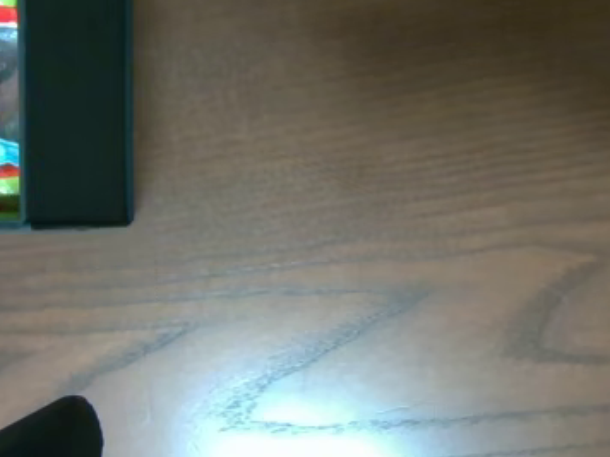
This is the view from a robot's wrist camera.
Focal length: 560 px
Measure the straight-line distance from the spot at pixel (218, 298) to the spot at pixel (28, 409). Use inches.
Roughly 4.1 inches in a straight line.
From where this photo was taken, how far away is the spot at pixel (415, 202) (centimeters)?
25.8 centimeters.
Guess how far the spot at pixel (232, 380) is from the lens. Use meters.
0.267 meters, roughly.
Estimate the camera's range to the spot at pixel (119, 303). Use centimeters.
Maybe 27.2 centimeters.
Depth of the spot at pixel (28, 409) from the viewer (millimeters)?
Approximately 277 millimeters.
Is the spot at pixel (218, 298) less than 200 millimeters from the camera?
no
